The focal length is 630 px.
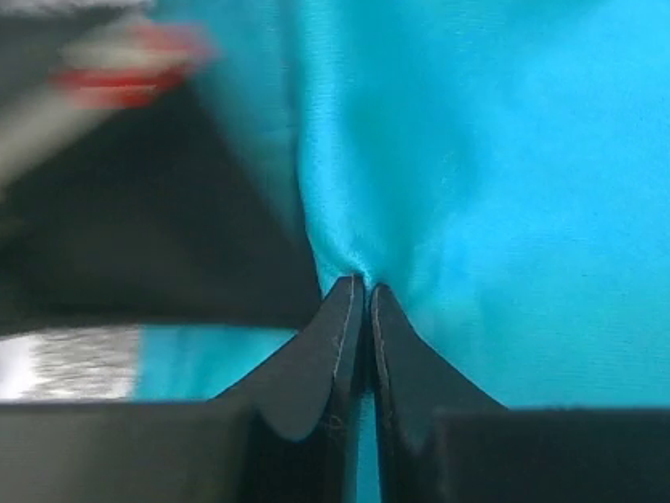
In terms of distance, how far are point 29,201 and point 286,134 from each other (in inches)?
2.91

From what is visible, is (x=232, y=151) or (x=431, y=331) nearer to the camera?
(x=232, y=151)

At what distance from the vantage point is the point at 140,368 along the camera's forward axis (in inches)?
7.25

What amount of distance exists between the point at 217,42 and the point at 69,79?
0.257 feet

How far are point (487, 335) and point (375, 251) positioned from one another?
0.039m

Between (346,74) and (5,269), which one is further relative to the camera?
(346,74)

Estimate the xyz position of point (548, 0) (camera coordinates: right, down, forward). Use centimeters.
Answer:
(6.0, -7.1, 17.1)

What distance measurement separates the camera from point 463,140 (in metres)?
0.171

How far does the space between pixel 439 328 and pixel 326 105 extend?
0.065 meters

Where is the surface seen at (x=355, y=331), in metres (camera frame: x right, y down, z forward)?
(0.004, 0.014, 0.111)

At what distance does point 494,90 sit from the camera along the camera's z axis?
171mm

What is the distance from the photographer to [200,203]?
0.477 ft

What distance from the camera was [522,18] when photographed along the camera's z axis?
17.1cm

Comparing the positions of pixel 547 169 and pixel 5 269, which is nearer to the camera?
pixel 5 269

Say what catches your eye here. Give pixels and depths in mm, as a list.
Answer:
- teal fabric (543, 116): 171 mm

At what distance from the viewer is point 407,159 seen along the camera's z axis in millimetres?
166

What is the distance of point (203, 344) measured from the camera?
18.2 cm

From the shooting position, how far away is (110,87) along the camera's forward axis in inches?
4.42
